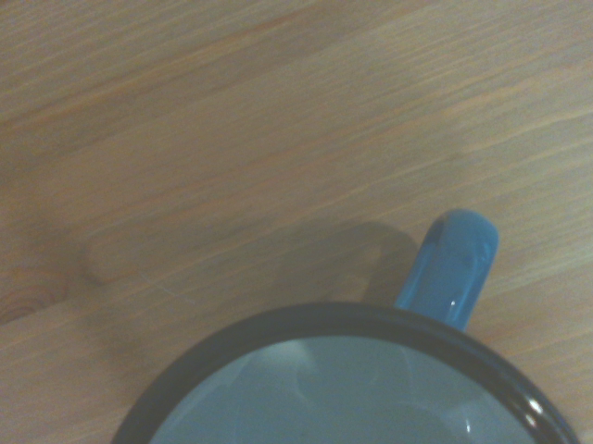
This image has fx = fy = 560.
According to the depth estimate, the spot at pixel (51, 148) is 19.0 cm from the camera.
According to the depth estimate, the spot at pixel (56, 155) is 18.9 cm from the camera.
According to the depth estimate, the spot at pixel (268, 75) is 18.3 cm from the camera.
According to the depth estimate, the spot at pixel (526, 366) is 16.9 cm from the camera.
